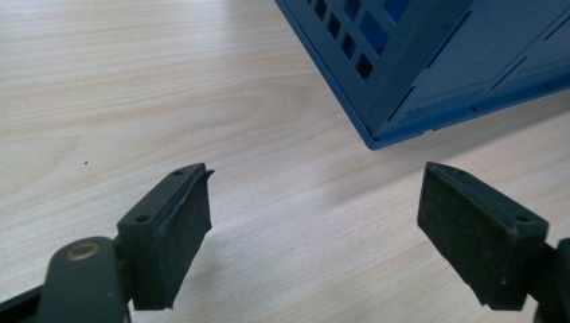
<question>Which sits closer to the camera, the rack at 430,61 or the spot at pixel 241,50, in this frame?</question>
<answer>the rack at 430,61</answer>
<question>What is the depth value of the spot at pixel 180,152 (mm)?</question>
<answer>146 mm</answer>
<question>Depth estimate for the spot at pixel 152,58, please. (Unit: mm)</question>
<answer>174 mm</answer>
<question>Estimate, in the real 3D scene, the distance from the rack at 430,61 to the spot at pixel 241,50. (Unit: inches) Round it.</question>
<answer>5 in</answer>
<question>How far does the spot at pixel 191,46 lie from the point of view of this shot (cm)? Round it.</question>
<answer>18 cm</answer>
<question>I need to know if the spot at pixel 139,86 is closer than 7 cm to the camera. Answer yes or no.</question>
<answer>no</answer>
